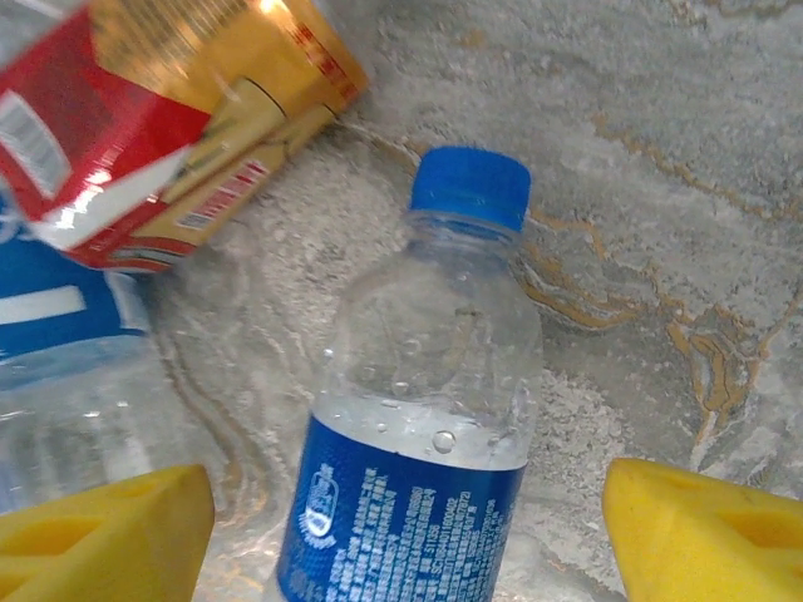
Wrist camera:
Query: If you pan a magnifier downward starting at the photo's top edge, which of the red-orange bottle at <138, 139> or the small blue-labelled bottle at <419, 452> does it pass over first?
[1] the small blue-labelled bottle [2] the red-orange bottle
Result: [2]
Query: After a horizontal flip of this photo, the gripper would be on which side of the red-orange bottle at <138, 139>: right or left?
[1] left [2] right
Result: [1]
